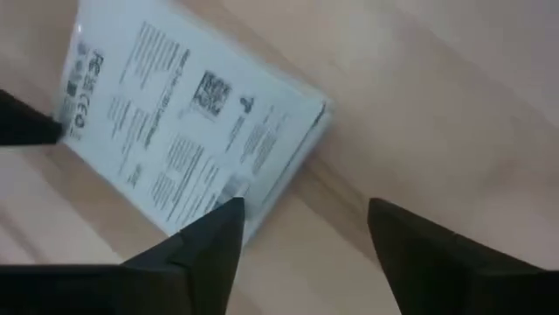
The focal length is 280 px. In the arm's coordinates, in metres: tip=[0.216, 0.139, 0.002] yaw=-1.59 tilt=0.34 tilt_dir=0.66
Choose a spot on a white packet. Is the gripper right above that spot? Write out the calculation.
White packet: at (195, 126)
Spot straight below the gripper: (313, 196)
Error right in the picture ≈ -0.055 m
Error up in the picture ≈ 0.031 m
Picture right, in the arm's axes = (cos(yaw), sin(yaw)) = (cos(-1.59), sin(-1.59)) = (-0.019, -1.000)
Picture up, in the arm's axes = (-sin(yaw), cos(yaw)) = (1.000, -0.019)
Move = error right × picture right + error up × picture up = -0.055 × (-0.019, -1.000) + 0.031 × (1.000, -0.019) = (0.032, 0.054) m
Target = tip + move = (0.216, 0.139) + (0.032, 0.054) = (0.248, 0.193) m
Distance to move = √(0.032² + 0.054²) = 0.063 m
Lined up (within 0.02 m)? 0.063 ≥ 0.02, so no
